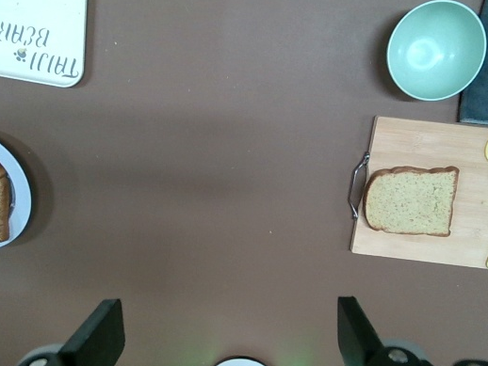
Guess how far the bread slice at (409, 199) is from the lens. Reply in plain English.
Looks like 23.0 inches.
In the real world, how wide is the green bowl? Reply in plain English.
Probably around 5.2 inches.
what is distance of the cutting board at (400, 141) to the camera
Reply in plain English.
Its depth is about 22.7 inches.
Wider than 3 inches? I mean the bread slice at (409, 199).
Yes
